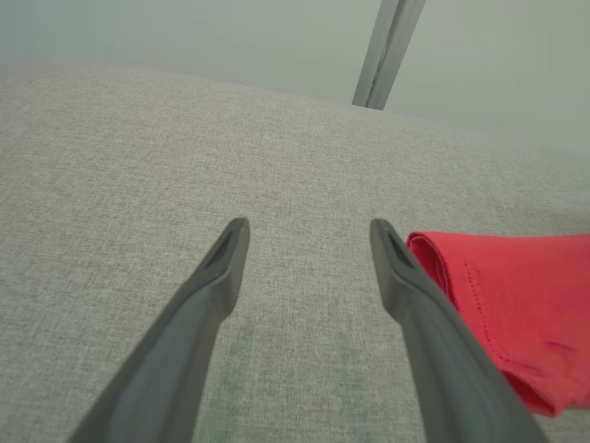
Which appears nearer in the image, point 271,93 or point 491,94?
point 271,93

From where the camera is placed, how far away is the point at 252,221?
0.188m

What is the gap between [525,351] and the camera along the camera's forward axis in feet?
0.466

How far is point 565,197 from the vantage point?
0.889ft

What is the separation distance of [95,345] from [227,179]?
0.123 m

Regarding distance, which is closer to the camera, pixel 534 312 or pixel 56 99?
pixel 534 312

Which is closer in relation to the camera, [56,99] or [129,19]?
[56,99]

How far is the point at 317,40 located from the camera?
1.819ft

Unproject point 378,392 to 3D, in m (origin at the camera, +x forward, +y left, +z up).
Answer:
(0.135, -0.038, -0.076)

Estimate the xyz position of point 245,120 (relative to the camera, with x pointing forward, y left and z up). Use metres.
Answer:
(0.273, 0.044, 0.093)

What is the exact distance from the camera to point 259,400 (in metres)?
0.126

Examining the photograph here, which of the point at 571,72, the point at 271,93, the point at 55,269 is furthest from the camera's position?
the point at 571,72

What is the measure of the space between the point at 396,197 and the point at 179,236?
156mm

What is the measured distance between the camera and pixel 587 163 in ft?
1.188

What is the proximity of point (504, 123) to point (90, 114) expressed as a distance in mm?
796

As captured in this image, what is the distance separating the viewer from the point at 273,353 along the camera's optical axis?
138 mm

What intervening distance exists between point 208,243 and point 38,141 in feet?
0.515

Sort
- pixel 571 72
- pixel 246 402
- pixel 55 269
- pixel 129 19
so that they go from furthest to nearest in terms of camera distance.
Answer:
pixel 571 72 → pixel 129 19 → pixel 55 269 → pixel 246 402

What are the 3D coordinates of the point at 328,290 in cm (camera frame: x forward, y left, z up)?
(16.4, -1.9, -3.7)

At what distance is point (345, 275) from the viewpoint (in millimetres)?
171

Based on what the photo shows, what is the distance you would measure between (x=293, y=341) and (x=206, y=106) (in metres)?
0.234

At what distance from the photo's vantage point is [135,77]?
1.031 ft

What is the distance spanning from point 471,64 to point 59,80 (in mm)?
686
